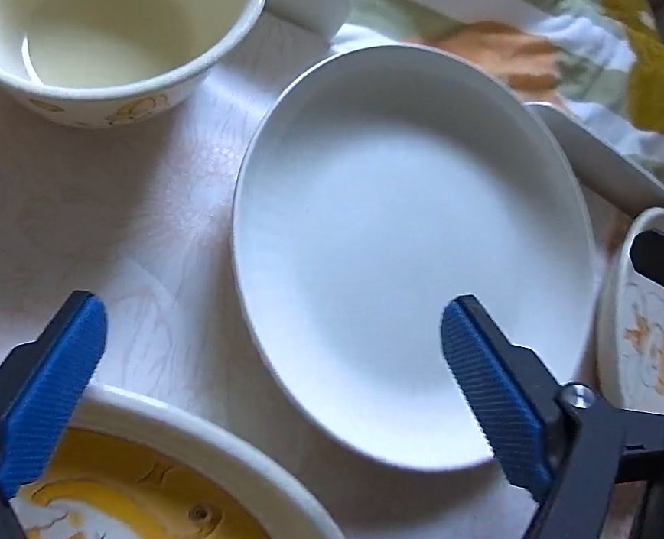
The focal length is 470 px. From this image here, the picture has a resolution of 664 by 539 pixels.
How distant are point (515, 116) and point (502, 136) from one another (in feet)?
0.044

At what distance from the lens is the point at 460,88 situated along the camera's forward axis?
0.214 metres

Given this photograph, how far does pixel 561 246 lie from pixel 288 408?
0.166m

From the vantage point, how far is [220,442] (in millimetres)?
137

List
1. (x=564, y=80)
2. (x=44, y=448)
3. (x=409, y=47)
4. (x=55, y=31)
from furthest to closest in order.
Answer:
1. (x=564, y=80)
2. (x=409, y=47)
3. (x=55, y=31)
4. (x=44, y=448)

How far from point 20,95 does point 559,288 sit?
0.843ft

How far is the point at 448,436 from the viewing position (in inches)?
7.49

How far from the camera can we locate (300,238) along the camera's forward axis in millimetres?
196

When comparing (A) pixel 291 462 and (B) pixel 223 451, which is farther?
(A) pixel 291 462

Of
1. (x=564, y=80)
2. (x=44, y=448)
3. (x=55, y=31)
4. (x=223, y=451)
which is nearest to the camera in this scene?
(x=44, y=448)

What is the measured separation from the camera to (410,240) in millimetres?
217

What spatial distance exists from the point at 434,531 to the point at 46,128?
0.250 metres

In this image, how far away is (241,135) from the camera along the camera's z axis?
0.634ft

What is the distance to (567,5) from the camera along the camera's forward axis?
0.575m

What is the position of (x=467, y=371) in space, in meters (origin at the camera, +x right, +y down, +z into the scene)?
(0.031, 0.024, 0.104)

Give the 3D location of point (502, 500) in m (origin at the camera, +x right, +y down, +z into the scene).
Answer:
(0.091, 0.125, 0.217)

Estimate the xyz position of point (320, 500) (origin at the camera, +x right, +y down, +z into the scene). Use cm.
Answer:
(-0.2, 9.7, 18.1)

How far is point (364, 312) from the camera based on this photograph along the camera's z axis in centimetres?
20.3

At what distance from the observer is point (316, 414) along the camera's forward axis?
0.540 ft

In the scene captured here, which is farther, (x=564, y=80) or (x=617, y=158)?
(x=564, y=80)

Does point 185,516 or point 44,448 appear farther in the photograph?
point 185,516

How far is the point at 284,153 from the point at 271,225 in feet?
0.103

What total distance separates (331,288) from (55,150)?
127 millimetres
